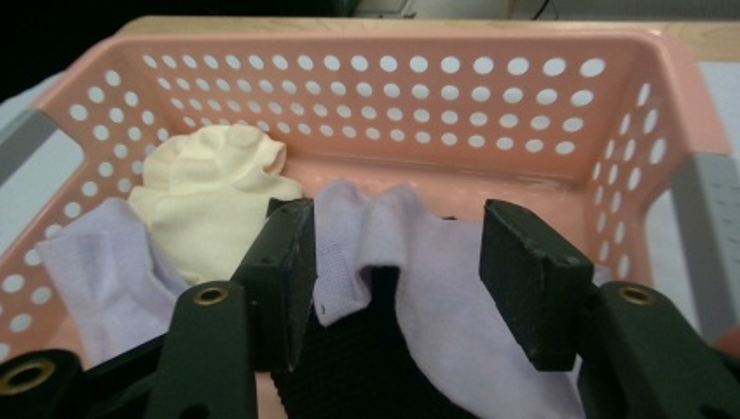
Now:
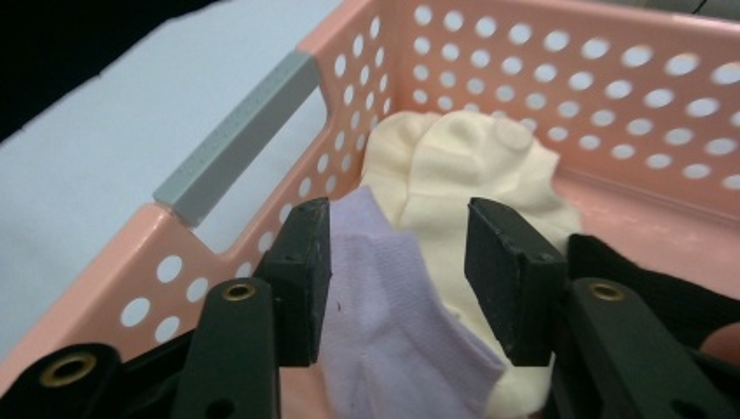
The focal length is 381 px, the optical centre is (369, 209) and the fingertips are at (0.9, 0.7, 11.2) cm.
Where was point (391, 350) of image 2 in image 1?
[123, 311]
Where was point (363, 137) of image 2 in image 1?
[139, 161]
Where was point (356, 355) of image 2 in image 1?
[97, 321]
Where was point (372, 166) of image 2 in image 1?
[148, 182]
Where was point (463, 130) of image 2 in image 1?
[207, 140]
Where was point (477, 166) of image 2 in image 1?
[216, 165]
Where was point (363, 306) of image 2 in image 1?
[101, 284]
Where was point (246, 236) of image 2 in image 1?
[9, 253]
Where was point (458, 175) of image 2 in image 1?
[202, 175]
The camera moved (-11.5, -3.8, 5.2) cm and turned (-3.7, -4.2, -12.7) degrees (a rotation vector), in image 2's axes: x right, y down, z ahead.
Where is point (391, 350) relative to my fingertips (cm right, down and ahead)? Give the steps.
In image 1: (123, 311)
Lens distortion: small
Corrected for the turn = (123, 311) rotated by (3.7, 4.2, 12.7) degrees = (150, 231)
Parallax in x = 150 − 391 = -241 px
Pixels from centre = 150 − 369 = -219 px
Depth = (focal length × move right − pixels from centre × move ahead) ÷ parallax = (381 × (-11.5) − (-219) × 5.2) ÷ (-241) = (-4381.5 − (-1138.8)) ÷ (-241) = -3242.7 ÷ (-241) = 13.5 cm
Right of the camera = (x − centre x) × depth ÷ focal length = (391 − 369) × 13.5 ÷ 381 = 0.8 cm
Down from the camera = (y − centre y) × depth ÷ focal length = (350 − 209) × 13.5 ÷ 381 = 5.0 cm
Offset = (right, down, depth) − fingertips = (0.8, 5.0, 13.5) − (0.9, 0.7, 11.2) = (-0.1, 4.3, 2.3) cm
Between the fingers? no
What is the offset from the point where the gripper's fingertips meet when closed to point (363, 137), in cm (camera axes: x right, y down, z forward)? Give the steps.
In image 1: (139, 161)
Lens distortion: small
Corrected for the turn = (139, 161) rotated by (3.7, 4.2, 12.7) degrees = (191, 93)
Parallax in x = 191 − 363 = -172 px
Pixels from centre = 191 − 369 = -178 px
Depth = (focal length × move right − pixels from centre × move ahead) ÷ parallax = (381 × (-11.5) − (-178) × 5.2) ÷ (-172) = (-4381.5 − (-925.6)) ÷ (-172) = -3455.9 ÷ (-172) = 20.1 cm
Right of the camera = (x − centre x) × depth ÷ focal length = (363 − 369) × 20.1 ÷ 381 = -0.3 cm
Down from the camera = (y − centre y) × depth ÷ focal length = (137 − 209) × 20.1 ÷ 381 = -3.8 cm
Offset = (right, down, depth) − fingertips = (-0.3, -3.8, 20.1) − (0.9, 0.7, 11.2) = (-1.2, -4.5, 8.9) cm
Between the fingers? no
